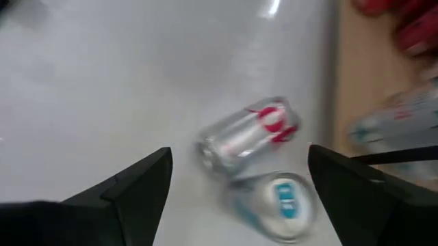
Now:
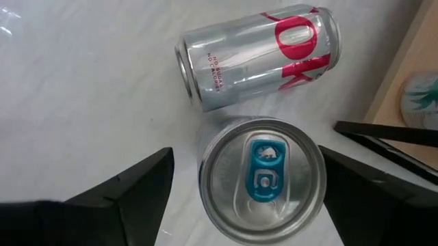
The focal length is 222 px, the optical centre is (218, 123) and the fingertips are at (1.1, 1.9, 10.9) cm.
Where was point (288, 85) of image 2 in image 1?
[274, 147]
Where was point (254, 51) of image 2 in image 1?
[247, 133]
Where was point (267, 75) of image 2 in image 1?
[261, 145]
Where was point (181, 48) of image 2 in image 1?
[202, 141]
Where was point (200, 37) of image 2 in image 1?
[212, 132]
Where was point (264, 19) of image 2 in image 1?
[248, 113]
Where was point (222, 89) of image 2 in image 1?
[236, 161]
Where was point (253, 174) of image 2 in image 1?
[281, 204]
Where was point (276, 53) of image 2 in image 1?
[262, 131]
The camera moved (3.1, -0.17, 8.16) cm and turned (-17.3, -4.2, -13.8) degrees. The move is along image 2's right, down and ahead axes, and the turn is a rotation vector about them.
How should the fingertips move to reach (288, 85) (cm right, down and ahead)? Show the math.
Match in image 1: (274, 147)
Lens distortion: small, but the parallax is too slight for a reliable depth
Depth by eye ≈ 16.7 cm
Right of the camera = (x - centre x) × depth / focal length = (288 - 218) × 16.7 / 222 = 5.3 cm
Down from the camera = (y - centre y) × depth / focal length = (85 - 123) × 16.7 / 222 = -2.9 cm
From the fingertips = (right, down, depth) - fingertips = (5.3, -2.9, 16.7) - (1.1, 1.9, 10.9) = (4.2, -4.8, 5.8) cm
Would the fingertips close on that exact spot? no
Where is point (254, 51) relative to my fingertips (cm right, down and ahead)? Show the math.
Match in image 1: (247, 133)
Lens distortion: small
With the camera's turn undone = (247, 133) rotated by (17.3, 4.2, 13.8) degrees = (270, 74)
Parallax in y = 74 - 51 = 23 px
Pixels from centre = 74 - 123 = -49 px
Depth = (focal length × move down - pixels from centre × move ahead) / parallax = (222 × (-0.17) - (-49) × 8.16) / 23 = (-37.74 - (-399.84)) / 23 = 362.1 / 23 = 15.7 cm
Right of the camera = (x - centre x) × depth / focal length = (254 - 218) × 15.7 / 222 = 2.5 cm
Down from the camera = (y - centre y) × depth / focal length = (51 - 123) × 15.7 / 222 = -5.1 cm
From the fingertips = (right, down, depth) - fingertips = (2.5, -5.1, 15.7) - (1.1, 1.9, 10.9) = (1.4, -7.0, 4.8) cm
Would the fingertips close on that exact spot? no
